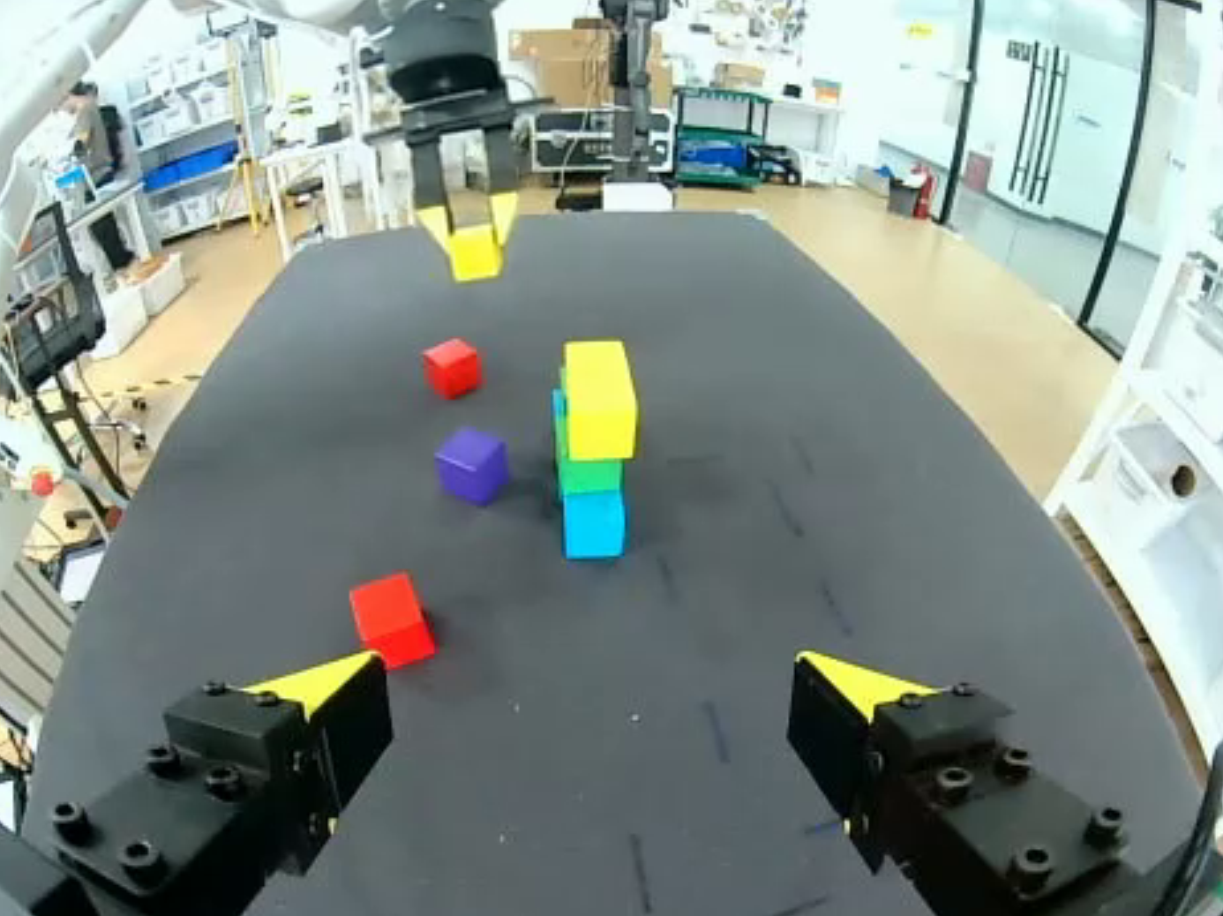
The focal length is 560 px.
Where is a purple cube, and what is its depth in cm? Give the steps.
Pixel: (472, 459)
Opposite edges: (439, 447), (506, 480)
Apparent size = √((506 - 439)² + (480 - 447)²) = 75 px
Physical size ≈ 4.4 cm
Distance from the camera = focal length × physical size / apparent size = 560 × 4.4 / 75 = 32.9 cm
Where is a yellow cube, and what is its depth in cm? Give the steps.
Pixel: (596, 366)
Opposite edges: (567, 401), (634, 401)
Apparent size = 634 - 567 = 67 px
Physical size ≈ 3.0 cm
Distance from the camera = focal length × physical size / apparent size = 560 × 3.0 / 67 = 25.1 cm
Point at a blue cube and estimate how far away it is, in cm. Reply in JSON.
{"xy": [596, 517], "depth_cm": 28.6}
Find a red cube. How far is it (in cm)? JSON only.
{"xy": [385, 604], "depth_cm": 23.5}
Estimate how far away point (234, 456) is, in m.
0.350
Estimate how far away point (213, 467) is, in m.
0.341
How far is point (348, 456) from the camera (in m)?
0.354
